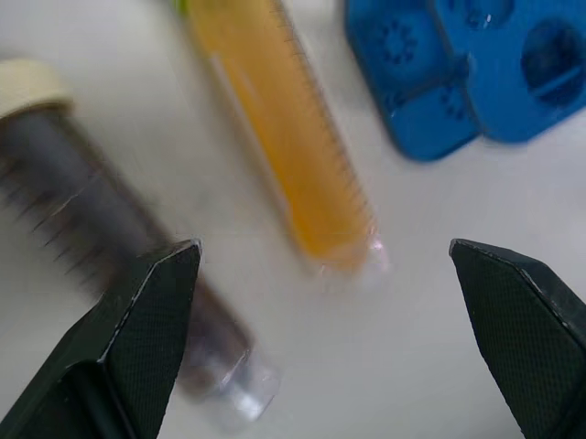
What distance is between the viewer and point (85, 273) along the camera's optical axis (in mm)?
102

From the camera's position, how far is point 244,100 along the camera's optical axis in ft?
0.375

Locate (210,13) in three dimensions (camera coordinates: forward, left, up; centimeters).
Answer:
(10.7, 2.5, 6.2)

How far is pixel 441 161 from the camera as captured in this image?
161 mm

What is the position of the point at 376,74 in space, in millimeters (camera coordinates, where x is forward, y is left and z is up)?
(138, -32, 56)

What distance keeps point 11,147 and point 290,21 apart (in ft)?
0.333

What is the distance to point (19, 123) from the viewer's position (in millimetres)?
92

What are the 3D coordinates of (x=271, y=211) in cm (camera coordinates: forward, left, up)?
(13.8, 0.9, 0.4)

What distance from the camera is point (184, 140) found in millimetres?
126

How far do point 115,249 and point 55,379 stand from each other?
5.4 centimetres

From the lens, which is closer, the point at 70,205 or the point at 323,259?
the point at 70,205

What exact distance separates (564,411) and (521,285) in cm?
2.2

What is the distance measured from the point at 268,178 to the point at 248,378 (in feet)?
0.249

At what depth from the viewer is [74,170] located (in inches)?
3.90

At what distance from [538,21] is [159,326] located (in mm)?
146

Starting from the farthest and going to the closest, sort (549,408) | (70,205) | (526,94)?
1. (526,94)
2. (70,205)
3. (549,408)

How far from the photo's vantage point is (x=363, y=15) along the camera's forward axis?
13.3cm

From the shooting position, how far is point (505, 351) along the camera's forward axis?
0.250ft

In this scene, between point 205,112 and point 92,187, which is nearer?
point 92,187

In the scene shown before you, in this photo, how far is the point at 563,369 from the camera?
0.198 ft

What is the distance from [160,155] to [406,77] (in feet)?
0.320

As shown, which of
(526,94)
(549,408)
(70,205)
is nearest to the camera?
(549,408)

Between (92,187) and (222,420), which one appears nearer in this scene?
(92,187)
